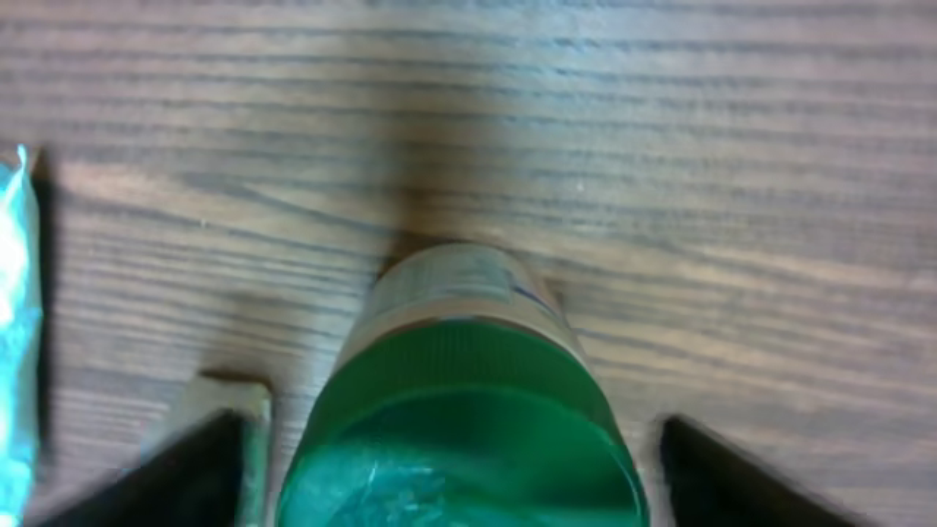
For this image, determine the depth of the green-lidded jar at (460,436). Answer in mm.
around 73 mm
